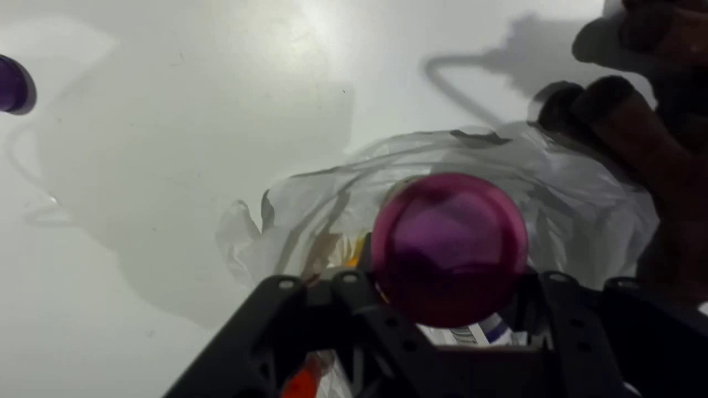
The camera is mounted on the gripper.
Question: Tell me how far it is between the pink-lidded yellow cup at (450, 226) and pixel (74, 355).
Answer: ~49.5 centimetres.

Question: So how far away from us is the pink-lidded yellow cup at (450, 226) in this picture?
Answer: ~13.4 centimetres.

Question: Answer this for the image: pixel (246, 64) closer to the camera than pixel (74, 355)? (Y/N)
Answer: Y.

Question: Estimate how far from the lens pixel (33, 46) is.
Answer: ~32.1 centimetres.

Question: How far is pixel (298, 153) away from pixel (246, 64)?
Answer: ~7.6 centimetres.

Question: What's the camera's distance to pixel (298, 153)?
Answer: ~32.3 centimetres.

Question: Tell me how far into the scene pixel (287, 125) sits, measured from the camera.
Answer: ~31.6 centimetres.

